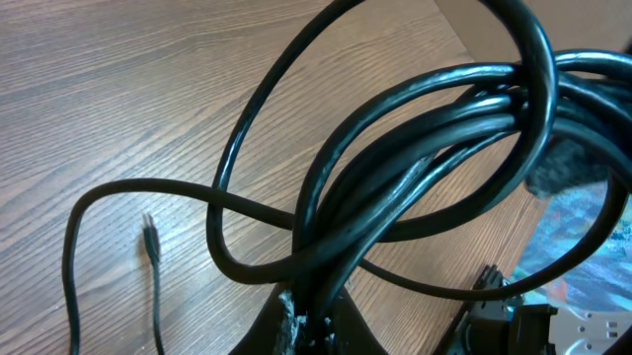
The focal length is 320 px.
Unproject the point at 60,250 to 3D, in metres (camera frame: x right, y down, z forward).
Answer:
(-0.254, 0.072, 0.314)

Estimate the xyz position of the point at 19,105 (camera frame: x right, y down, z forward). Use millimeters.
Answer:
(-313, -77, 335)

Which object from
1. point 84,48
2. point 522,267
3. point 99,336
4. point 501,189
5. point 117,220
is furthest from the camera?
point 522,267

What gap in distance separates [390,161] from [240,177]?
1.203ft

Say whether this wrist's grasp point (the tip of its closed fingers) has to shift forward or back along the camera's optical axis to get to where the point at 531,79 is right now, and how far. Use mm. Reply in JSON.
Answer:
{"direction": "back", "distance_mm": 21}

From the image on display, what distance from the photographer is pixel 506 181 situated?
0.249ft

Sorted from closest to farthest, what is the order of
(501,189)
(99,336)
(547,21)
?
(501,189) < (99,336) < (547,21)

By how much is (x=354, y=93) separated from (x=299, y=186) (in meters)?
0.220

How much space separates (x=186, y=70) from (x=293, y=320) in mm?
435

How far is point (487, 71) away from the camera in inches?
3.08

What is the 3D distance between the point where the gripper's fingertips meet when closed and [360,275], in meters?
0.396

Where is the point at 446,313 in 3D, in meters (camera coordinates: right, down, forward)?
(0.215, 0.224, 0.527)

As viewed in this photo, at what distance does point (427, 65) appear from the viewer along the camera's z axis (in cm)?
71.4

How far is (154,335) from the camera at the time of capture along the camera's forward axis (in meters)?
0.330

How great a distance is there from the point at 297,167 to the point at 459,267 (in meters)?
0.350

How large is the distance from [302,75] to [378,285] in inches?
13.97

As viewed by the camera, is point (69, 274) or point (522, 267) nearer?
point (69, 274)

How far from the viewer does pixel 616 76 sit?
0.275ft

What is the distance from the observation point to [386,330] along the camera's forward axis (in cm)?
46.4

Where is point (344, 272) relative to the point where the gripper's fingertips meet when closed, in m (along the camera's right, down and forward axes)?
(0.008, -0.010, -0.014)

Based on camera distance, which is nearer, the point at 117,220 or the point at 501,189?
the point at 501,189

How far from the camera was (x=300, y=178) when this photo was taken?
0.470m

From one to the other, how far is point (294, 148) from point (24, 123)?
0.311m

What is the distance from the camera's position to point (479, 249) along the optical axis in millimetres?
613

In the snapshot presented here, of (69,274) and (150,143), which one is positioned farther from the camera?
(150,143)

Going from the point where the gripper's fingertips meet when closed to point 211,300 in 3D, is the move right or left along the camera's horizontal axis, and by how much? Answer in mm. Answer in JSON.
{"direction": "left", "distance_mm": 119}

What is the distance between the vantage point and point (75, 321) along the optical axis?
0.992 feet
